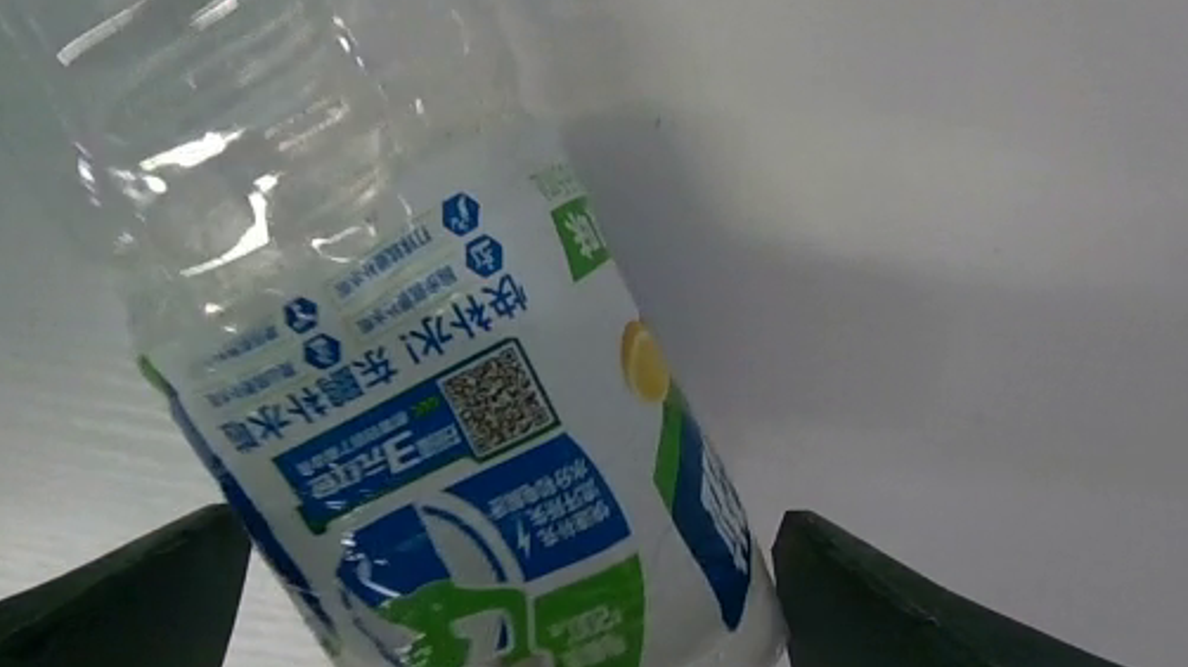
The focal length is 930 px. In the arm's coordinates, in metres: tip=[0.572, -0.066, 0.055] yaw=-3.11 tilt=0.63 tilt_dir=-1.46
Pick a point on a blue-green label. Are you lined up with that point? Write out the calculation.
Blue-green label: pixel (450, 441)
Going straight down, the gripper lands at: (505, 528)
Gap right in the picture: about -0.003 m
Gap up in the picture: about 0.023 m
Picture right, in the arm's axes = (cos(yaw), sin(yaw)) = (cos(-3.11), sin(-3.11)) = (-1.000, -0.032)
Picture up, in the arm's axes = (-sin(yaw), cos(yaw)) = (0.032, -1.000)
Move = gap right * picture right + gap up * picture up = -0.003 * (-1.000, -0.032) + 0.023 * (0.032, -1.000) = (0.004, -0.023) m
Goal = tip + move = (0.572, -0.066) + (0.004, -0.023) = (0.576, -0.089) m
Distance to move = sqrt(0.004^2 + (-0.023)^2) = 0.023 m
Lined up (within 0.02 m)? 0.023 >= 0.02, so no
